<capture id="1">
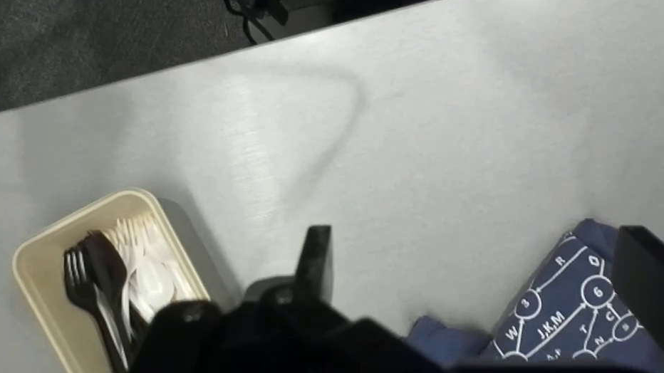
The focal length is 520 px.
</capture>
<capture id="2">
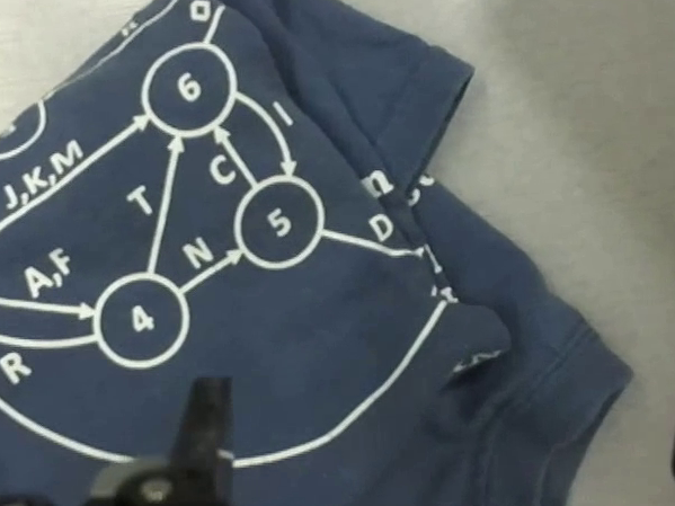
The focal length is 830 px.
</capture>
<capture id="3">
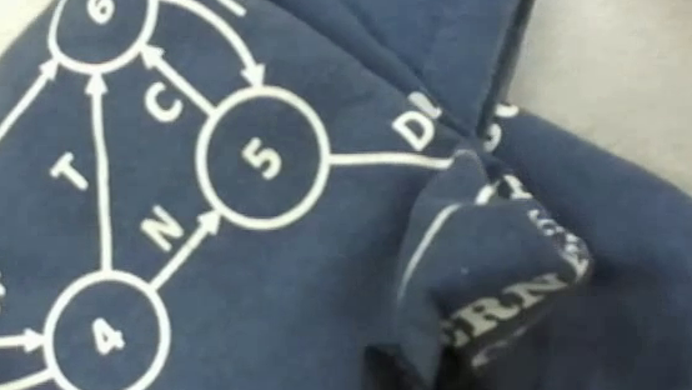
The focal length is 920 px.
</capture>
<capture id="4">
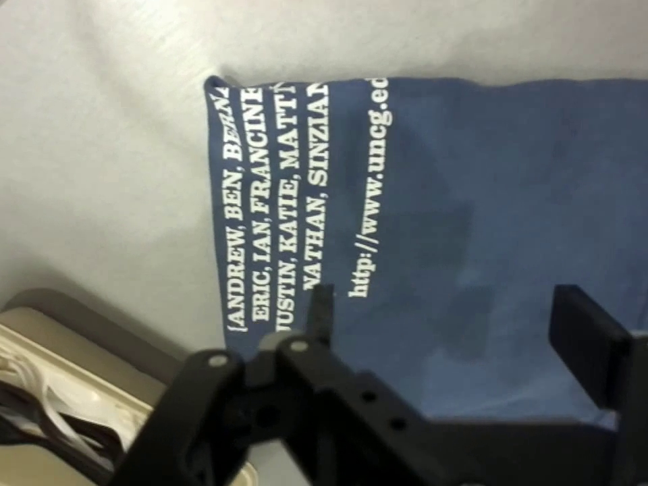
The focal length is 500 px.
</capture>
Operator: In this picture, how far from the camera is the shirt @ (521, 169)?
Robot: Roughly 276 millimetres from the viewpoint.
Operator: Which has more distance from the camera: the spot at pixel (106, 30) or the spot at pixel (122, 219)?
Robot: The spot at pixel (122, 219) lies farther out.
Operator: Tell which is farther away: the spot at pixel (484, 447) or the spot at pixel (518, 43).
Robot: That would be the spot at pixel (518, 43).
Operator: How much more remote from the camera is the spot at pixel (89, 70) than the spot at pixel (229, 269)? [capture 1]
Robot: Looks like 868 millimetres.
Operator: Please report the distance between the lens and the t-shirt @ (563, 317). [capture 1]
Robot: Somewhere near 435 millimetres.
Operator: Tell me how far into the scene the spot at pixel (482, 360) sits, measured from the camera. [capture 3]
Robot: That's 179 millimetres.
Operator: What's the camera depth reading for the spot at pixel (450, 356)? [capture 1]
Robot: 466 millimetres from the camera.
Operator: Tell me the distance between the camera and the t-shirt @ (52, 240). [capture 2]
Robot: It's roughly 232 millimetres from the lens.
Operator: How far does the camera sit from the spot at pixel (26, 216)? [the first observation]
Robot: Looks like 560 millimetres.
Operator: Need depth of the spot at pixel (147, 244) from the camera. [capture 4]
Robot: 320 millimetres.
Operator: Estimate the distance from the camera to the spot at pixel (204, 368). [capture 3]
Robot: 178 millimetres from the camera.
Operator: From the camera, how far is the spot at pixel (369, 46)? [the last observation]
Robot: I'd estimate 252 millimetres.
